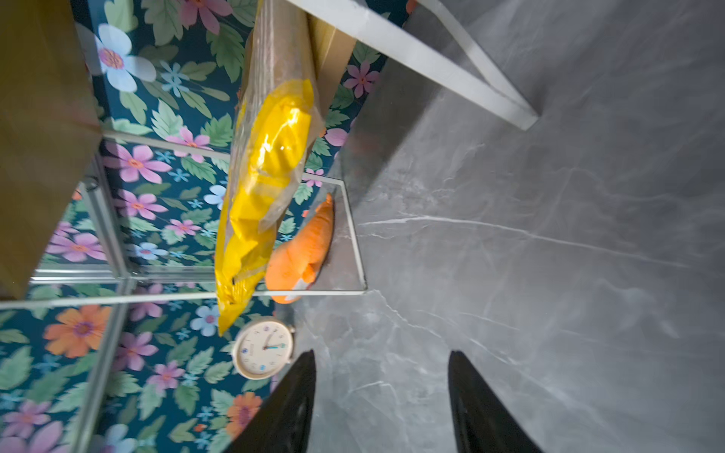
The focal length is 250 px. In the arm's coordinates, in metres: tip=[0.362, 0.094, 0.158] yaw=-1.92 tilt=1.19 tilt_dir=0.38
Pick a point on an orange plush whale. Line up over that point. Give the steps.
Orange plush whale: pixel (298, 257)
Going straight down, the gripper lands at: (376, 363)
Error right in the picture ≈ -0.391 m
Error up in the picture ≈ 0.095 m
Picture right, in the arm's axes = (cos(yaw), sin(yaw)) = (cos(-1.92), sin(-1.92)) = (-0.342, -0.940)
Picture up, in the arm's axes = (-sin(yaw), cos(yaw)) = (0.940, -0.342)
Move = error right × picture right + error up × picture up = -0.391 × (-0.342, -0.940) + 0.095 × (0.940, -0.342) = (0.223, 0.335) m
Target = tip + move = (0.362, 0.094) + (0.223, 0.335) = (0.585, 0.429) m
Distance to move = √(0.223² + 0.335²) = 0.402 m
Lined up to begin with (within 0.02 m)? 0.402 ≥ 0.02, so no
